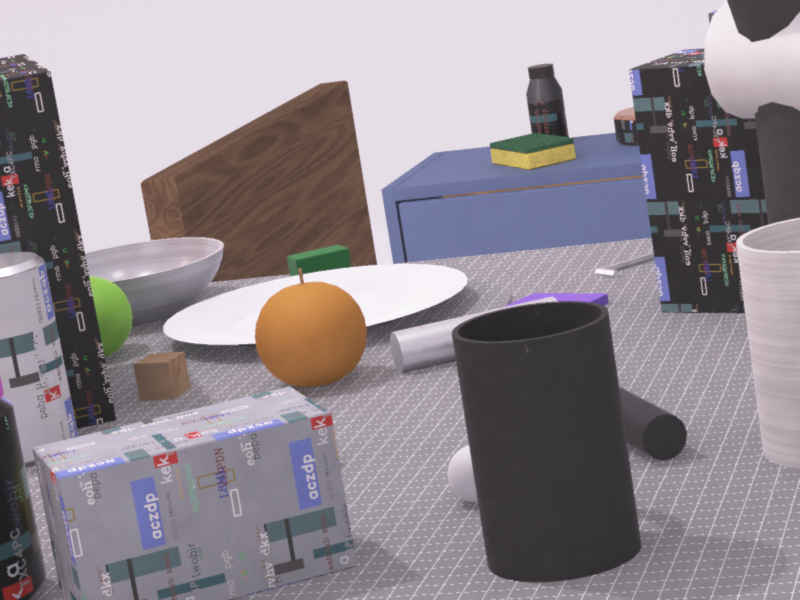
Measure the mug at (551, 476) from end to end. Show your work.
Actual span ~ 13.4 cm
Edge pixels: (527, 304), (566, 579)
Span in pixels = sqrt((566 - 527)**2 + (579 - 304)**2) = 278 px
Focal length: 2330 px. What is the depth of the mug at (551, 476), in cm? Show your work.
Depth = focal length * actual span / span in pixels = 2330 * 13.4 / 278 = 112.3 cm
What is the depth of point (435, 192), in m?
2.616
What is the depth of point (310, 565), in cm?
111.9
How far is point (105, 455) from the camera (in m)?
1.097
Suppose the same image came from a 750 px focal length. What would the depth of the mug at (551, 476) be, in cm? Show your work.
Depth = focal length * actual span / span in pixels = 750 * 13.4 / 278 = 36.2 cm
